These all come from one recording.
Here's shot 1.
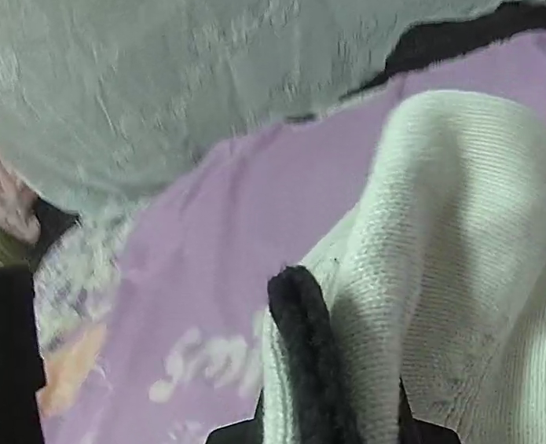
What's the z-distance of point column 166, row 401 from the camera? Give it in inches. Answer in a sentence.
Point column 166, row 401 has a depth from the camera of 13.1 inches.

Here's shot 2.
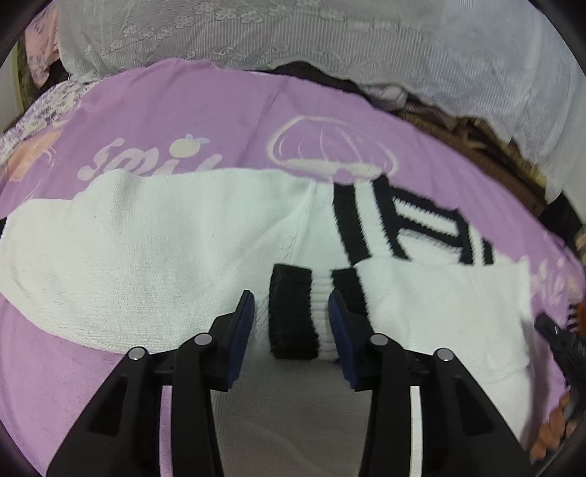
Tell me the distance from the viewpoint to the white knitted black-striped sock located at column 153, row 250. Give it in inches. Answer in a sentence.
The depth of the white knitted black-striped sock located at column 153, row 250 is 5.1 inches.

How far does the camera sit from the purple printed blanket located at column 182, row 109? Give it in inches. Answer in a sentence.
From the lens, the purple printed blanket located at column 182, row 109 is about 9.3 inches away.

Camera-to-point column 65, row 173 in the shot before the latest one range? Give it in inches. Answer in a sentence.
Looking through the camera, point column 65, row 173 in the shot before the latest one is about 36.1 inches away.

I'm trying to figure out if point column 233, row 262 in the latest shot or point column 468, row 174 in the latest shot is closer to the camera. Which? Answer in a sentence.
For point column 233, row 262 in the latest shot versus point column 468, row 174 in the latest shot, closer to the camera is point column 233, row 262 in the latest shot.

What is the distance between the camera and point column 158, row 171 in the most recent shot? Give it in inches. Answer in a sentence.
The range from the camera to point column 158, row 171 in the most recent shot is 6.7 inches.

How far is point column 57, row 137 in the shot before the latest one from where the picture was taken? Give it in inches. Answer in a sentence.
The camera sees point column 57, row 137 in the shot before the latest one at a depth of 33.1 inches.

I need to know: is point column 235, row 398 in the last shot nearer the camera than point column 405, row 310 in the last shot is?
Yes.

